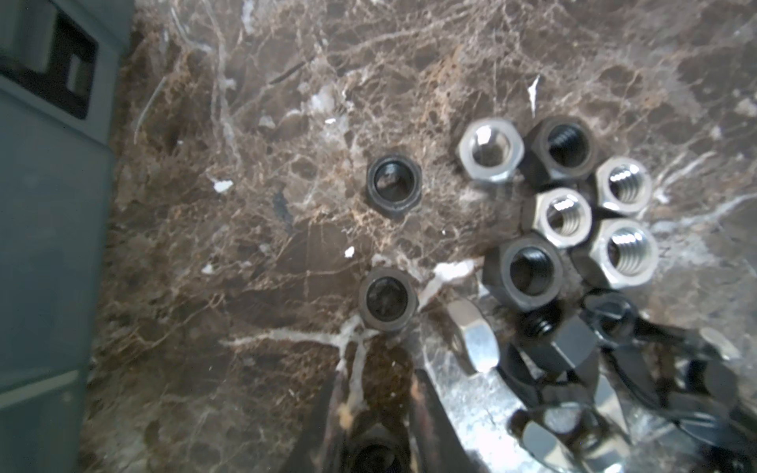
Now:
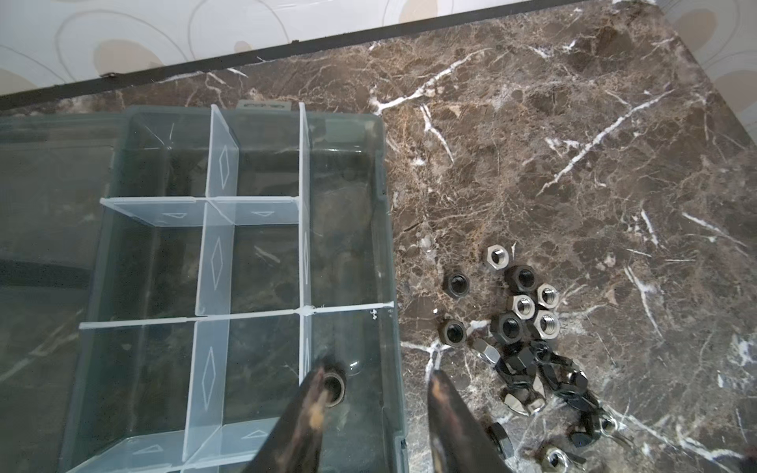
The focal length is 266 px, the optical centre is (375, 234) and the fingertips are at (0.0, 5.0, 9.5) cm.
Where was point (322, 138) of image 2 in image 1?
out of view
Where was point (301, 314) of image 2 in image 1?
out of view
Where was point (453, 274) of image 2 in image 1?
[381, 163]
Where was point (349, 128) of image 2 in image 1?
out of view
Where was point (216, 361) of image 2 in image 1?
out of view
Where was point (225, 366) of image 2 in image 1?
out of view
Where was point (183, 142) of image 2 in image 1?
out of view
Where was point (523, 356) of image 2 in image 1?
[565, 338]
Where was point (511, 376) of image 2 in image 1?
[536, 388]
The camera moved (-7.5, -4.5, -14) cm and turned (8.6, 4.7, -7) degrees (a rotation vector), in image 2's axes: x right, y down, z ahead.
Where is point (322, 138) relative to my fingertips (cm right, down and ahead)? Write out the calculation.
Match in image 1: out of view, so can't triangulate
Estimated depth ~ 24.6 cm
Right of the camera ~ -4.9 cm
Down from the camera ~ -8.3 cm
Offset = (right, down, depth) - fingertips = (-4.9, -8.3, 24.6) - (0.0, 5.0, 9.5) = (-4.9, -13.3, 15.1) cm
Between the fingers? no
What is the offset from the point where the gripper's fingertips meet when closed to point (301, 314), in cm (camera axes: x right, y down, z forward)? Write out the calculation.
Match in image 1: out of view, so can't triangulate
Estimated depth ~ 16.7 cm
Right of the camera ~ -4.7 cm
Down from the camera ~ 4.7 cm
Offset = (right, down, depth) - fingertips = (-4.7, 4.7, 16.7) - (0.0, 5.0, 9.5) = (-4.7, -0.3, 7.2) cm
Between the fingers? no
